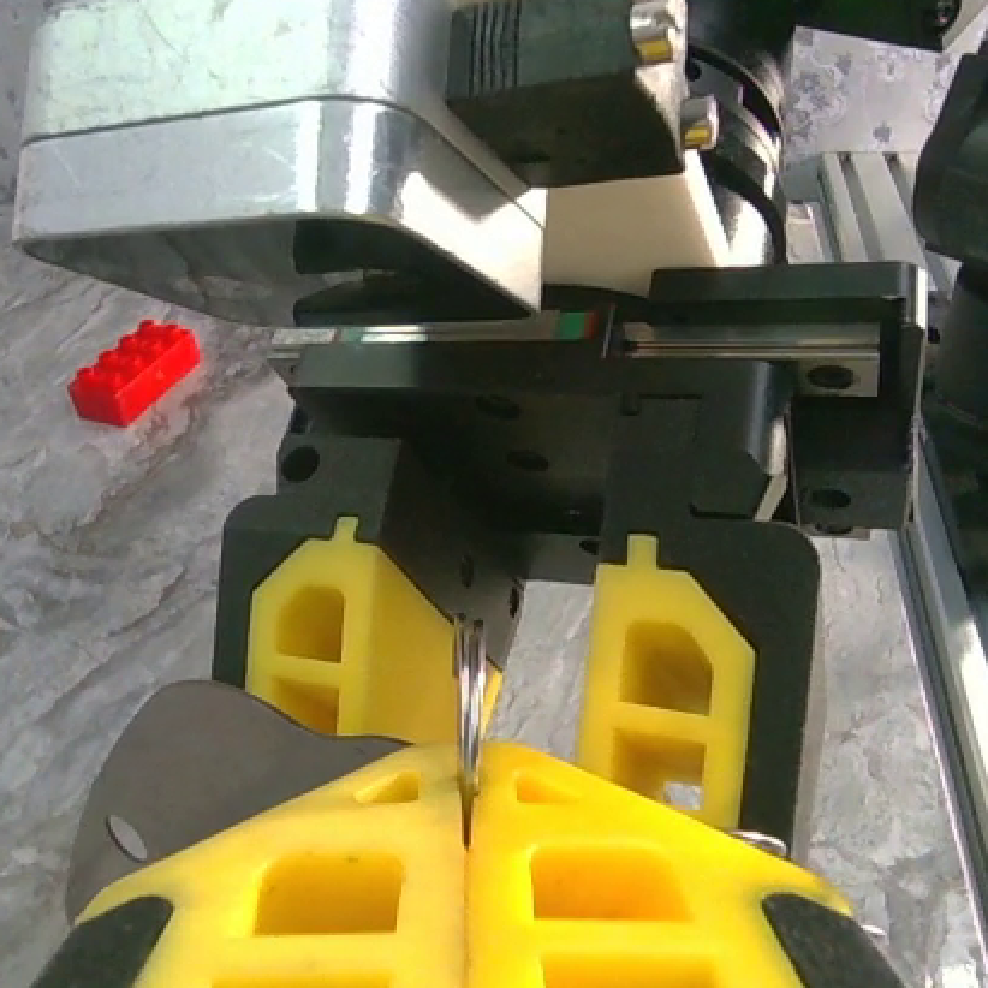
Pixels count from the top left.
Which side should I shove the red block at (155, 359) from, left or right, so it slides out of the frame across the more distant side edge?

left

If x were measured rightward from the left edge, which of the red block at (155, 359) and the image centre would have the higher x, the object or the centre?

the centre

